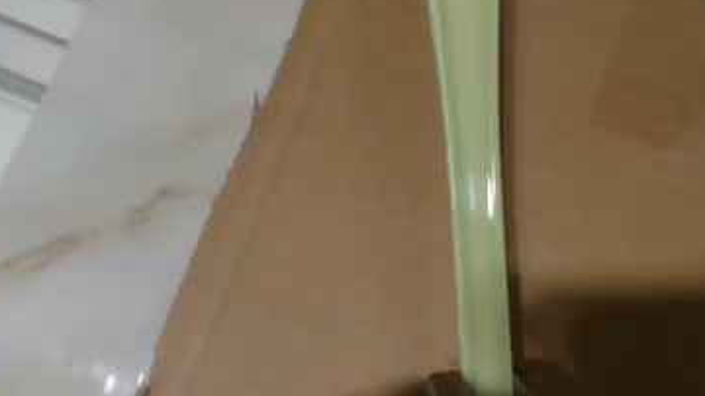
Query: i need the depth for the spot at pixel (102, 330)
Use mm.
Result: 297 millimeters.
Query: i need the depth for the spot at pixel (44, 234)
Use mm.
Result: 304 millimeters.
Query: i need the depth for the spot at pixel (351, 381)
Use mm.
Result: 287 millimeters.
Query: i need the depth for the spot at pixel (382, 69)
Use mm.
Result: 309 millimeters.
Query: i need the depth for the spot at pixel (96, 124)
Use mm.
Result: 312 millimeters.
